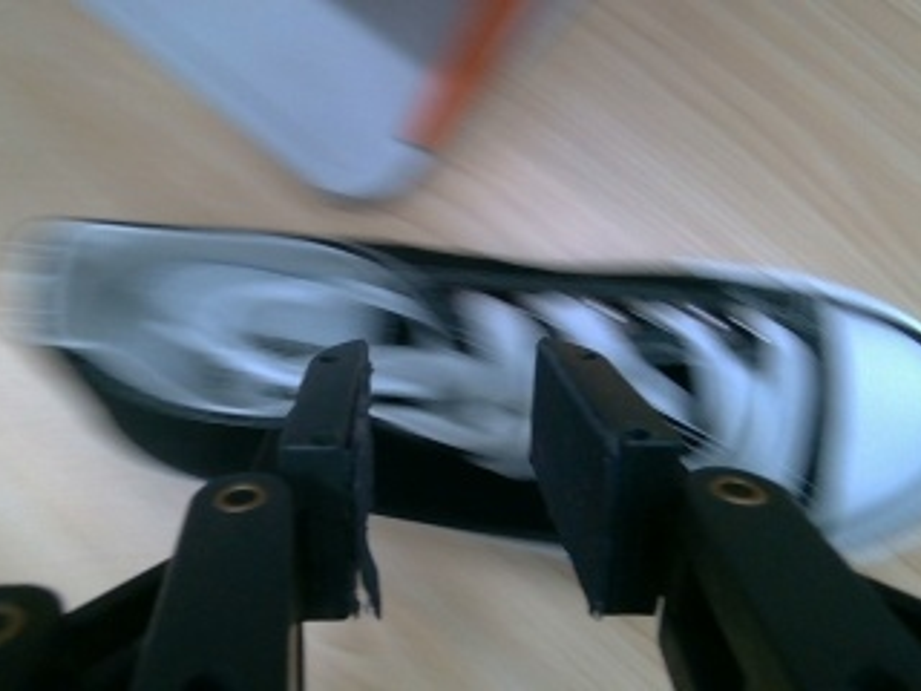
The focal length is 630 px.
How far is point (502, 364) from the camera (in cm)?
19.1
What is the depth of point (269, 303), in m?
0.196
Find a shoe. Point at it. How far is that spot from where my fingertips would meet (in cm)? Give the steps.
Where the fingertips would meet: pixel (451, 381), depth ~ 11.2 cm
Shoe: pixel (813, 393), depth ~ 20.6 cm
Forward = object depth - fingertip depth = 20.6 - 11.2 = 9.4 cm
Right of the fingertips ~ 12.7 cm
Down from the fingertips ~ 0.9 cm
Total distance = sqrt(forward**2 + right**2 + down**2) = sqrt(9.4**2 + 12.7**2 + 0.9**2) = 15.8 cm
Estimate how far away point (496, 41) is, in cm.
21.8
